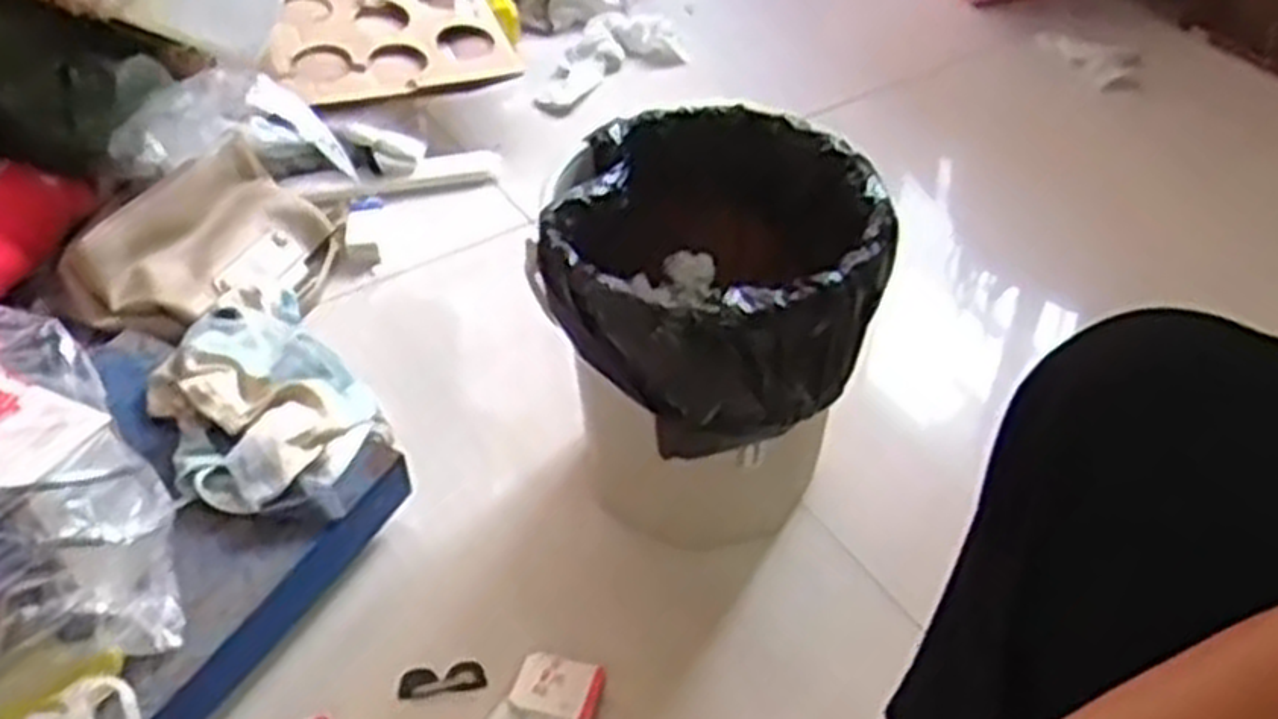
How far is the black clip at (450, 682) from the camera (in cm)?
85.7
